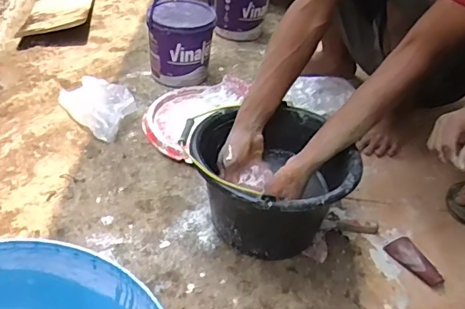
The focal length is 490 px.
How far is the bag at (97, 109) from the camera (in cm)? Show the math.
Edge pixels: (60, 90), (116, 134)
Actual size ≈ 18.0 cm
Size in pixels = sqrt((116 - 60)^2 + (134 - 90)^2) = 71 px
Depth = focal length * actual size / size in pixels = 490 * 18.0 / 71 = 124.2 cm
